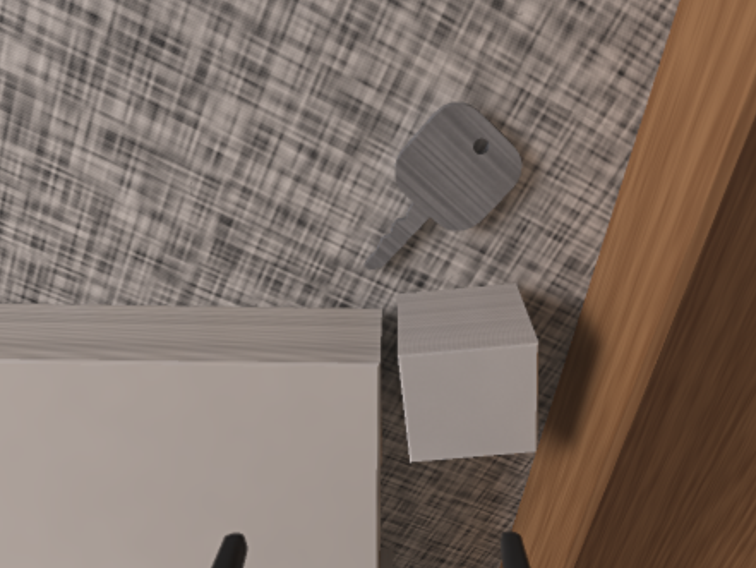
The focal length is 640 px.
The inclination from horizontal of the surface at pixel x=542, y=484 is 90 degrees.
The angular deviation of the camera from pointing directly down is 26 degrees.
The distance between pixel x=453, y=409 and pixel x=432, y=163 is 6.2 cm.
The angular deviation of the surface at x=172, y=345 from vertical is 0 degrees.
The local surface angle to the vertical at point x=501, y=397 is 90 degrees.
